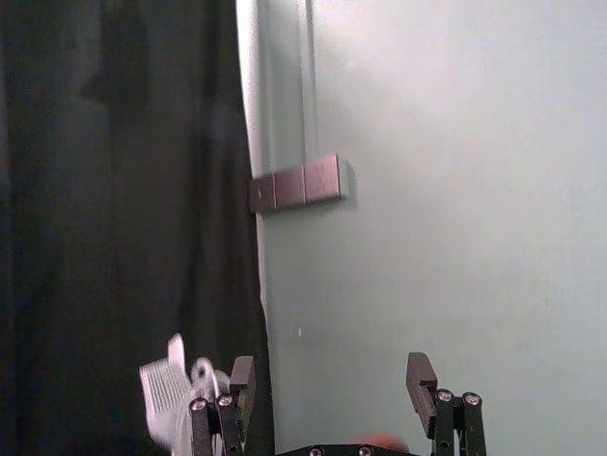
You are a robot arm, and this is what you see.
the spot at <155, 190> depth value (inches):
34
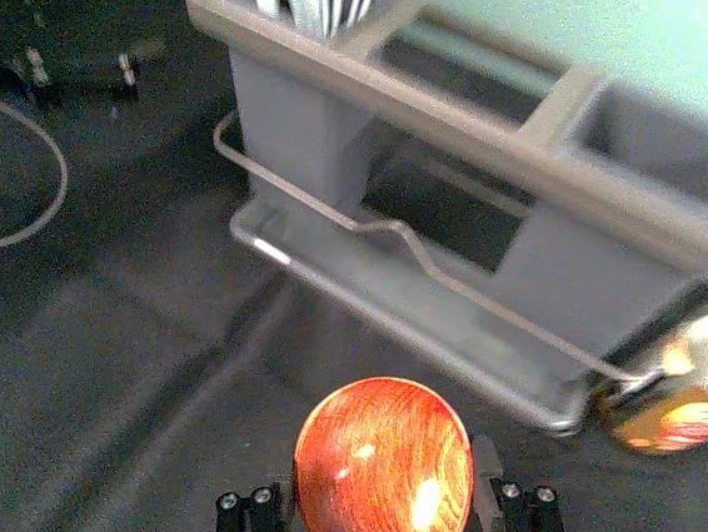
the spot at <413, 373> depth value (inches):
11
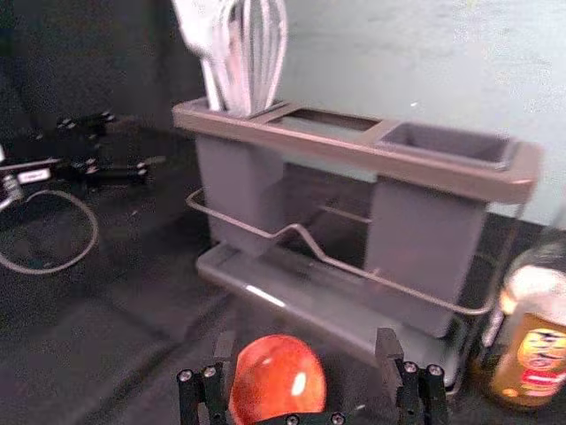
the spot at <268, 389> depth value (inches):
8
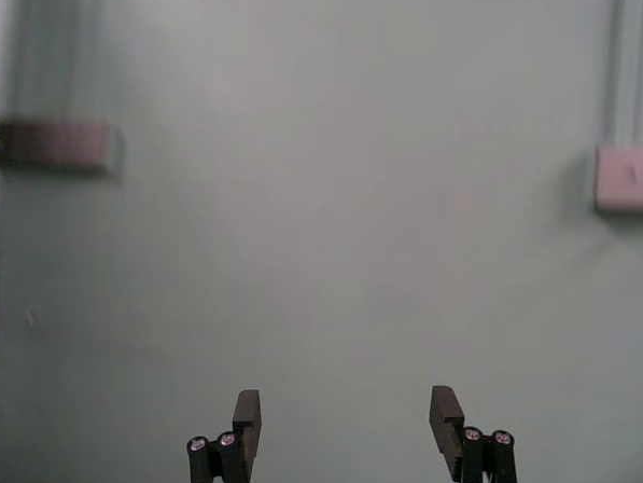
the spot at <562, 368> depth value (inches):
26
